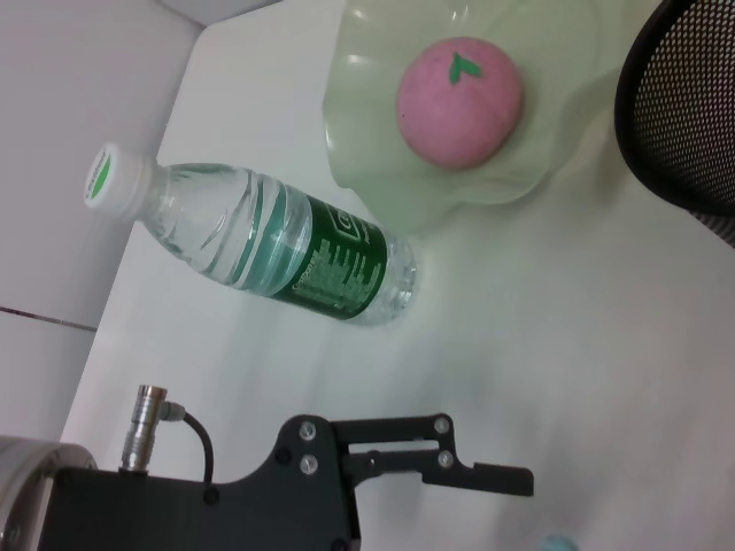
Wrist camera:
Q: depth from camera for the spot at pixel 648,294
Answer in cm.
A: That's 29.5 centimeters.
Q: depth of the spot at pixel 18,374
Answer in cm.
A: Roughly 73.0 centimeters.
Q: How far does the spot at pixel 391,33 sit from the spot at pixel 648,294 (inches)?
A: Approximately 8.9 inches.
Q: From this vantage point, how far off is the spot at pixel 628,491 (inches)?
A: About 10.9 inches.
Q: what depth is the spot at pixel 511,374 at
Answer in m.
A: Around 0.334 meters.
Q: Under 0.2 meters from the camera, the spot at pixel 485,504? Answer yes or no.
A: no
